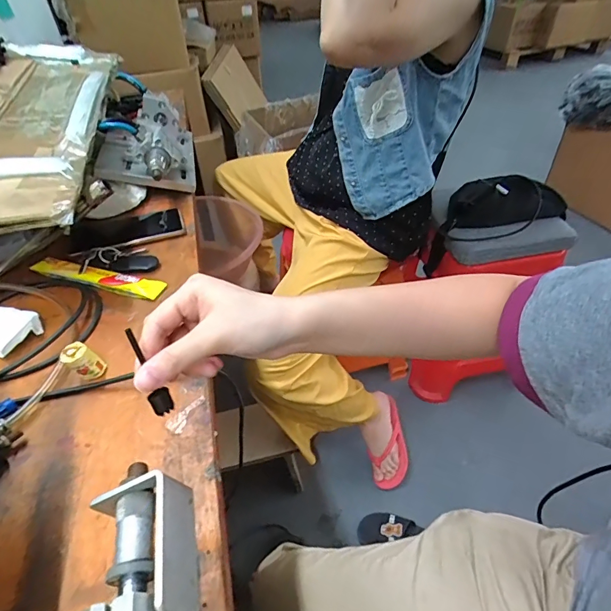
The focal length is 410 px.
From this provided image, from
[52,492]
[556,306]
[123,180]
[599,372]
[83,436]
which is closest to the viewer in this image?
[599,372]

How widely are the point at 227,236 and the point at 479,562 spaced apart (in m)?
1.085

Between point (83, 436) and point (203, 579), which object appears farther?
point (83, 436)

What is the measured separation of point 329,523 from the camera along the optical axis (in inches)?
39.58

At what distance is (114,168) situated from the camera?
70.2 centimetres

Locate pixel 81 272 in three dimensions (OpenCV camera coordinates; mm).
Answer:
(-300, -44, 545)

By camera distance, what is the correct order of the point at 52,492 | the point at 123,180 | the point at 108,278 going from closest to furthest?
the point at 52,492
the point at 108,278
the point at 123,180

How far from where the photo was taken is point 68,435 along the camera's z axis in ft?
1.243

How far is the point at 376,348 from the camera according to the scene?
1.094 ft

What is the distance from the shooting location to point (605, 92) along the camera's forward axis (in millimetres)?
1538

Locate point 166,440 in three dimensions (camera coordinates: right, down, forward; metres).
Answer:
(-0.127, 0.123, 0.370)

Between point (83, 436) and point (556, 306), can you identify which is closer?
point (556, 306)

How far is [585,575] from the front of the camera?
0.360 m

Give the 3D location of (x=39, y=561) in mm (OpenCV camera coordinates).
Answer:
(-199, 191, 304)

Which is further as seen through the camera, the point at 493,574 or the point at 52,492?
the point at 493,574

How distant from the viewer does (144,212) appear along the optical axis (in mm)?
692

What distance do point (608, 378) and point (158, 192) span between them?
68.4cm

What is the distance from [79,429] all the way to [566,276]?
1.414ft

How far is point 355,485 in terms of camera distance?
1032 mm

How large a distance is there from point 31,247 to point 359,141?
0.539 metres

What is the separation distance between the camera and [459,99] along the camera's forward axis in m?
0.724

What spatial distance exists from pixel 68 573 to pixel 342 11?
0.571m

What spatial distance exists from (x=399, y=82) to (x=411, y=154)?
112 mm
